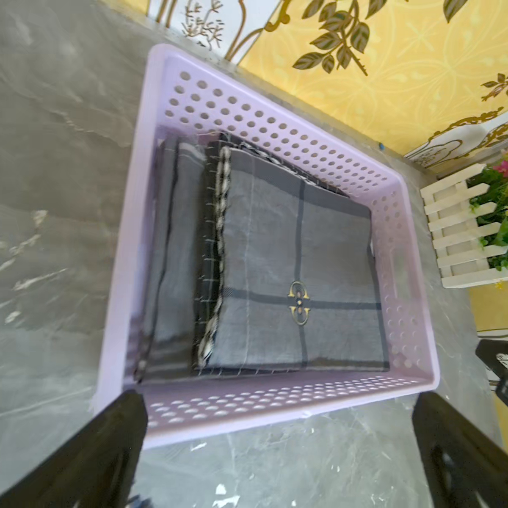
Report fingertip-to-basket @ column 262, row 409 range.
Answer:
0.118 meters
